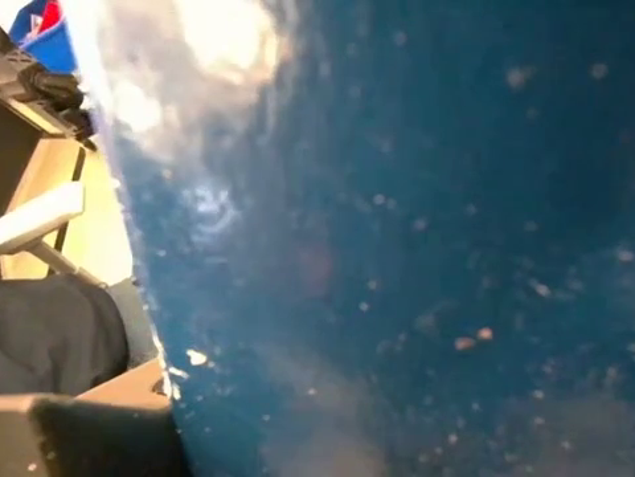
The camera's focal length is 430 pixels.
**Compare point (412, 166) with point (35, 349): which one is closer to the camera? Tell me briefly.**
Point (412, 166) is in front.

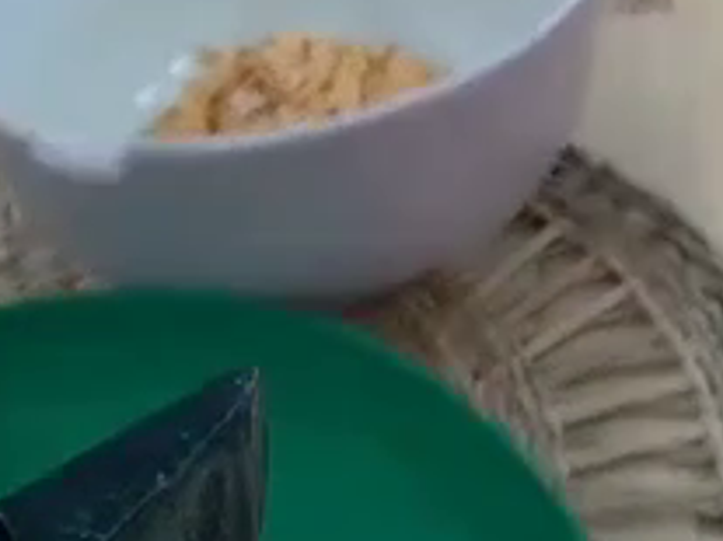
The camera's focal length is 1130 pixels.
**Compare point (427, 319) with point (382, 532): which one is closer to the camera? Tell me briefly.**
Point (382, 532) is in front.

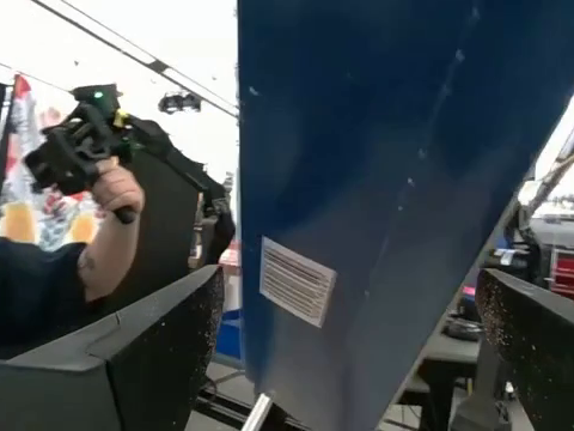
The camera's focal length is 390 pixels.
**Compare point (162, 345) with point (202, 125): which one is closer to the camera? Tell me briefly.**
Point (162, 345) is in front.

